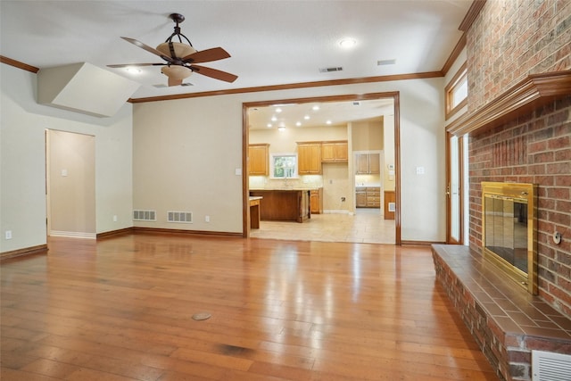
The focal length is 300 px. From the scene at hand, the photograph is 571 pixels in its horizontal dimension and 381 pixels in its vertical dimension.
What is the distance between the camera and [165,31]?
3539 mm

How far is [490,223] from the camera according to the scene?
279 cm

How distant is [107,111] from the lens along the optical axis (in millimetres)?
5699

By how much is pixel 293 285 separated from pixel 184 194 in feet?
13.0

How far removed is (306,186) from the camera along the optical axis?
10.6 m

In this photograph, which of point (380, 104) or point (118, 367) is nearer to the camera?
point (118, 367)

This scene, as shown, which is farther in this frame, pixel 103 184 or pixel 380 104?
pixel 380 104

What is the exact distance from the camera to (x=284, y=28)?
3498 mm

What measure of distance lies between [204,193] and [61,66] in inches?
121

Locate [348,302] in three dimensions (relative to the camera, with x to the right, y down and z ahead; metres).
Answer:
(0.57, 1.00, 2.68)

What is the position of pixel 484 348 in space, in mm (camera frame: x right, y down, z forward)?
(1208, 956, 1805)

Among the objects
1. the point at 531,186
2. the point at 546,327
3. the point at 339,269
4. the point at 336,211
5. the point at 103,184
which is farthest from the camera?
the point at 336,211

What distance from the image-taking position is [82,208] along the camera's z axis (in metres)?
5.99

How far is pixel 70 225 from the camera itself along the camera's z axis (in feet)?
20.2

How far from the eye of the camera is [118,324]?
2.28m

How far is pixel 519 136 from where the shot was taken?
2.20 m

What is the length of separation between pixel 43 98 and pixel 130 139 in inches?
75.6

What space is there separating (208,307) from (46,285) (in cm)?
197

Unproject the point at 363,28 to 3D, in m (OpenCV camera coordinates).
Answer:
(0.91, -1.90, 3.48)

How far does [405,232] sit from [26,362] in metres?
4.89

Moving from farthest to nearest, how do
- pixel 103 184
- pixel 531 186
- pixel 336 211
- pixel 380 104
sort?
pixel 336 211, pixel 380 104, pixel 103 184, pixel 531 186

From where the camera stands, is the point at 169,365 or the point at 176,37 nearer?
the point at 169,365

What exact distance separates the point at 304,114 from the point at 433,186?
4370mm
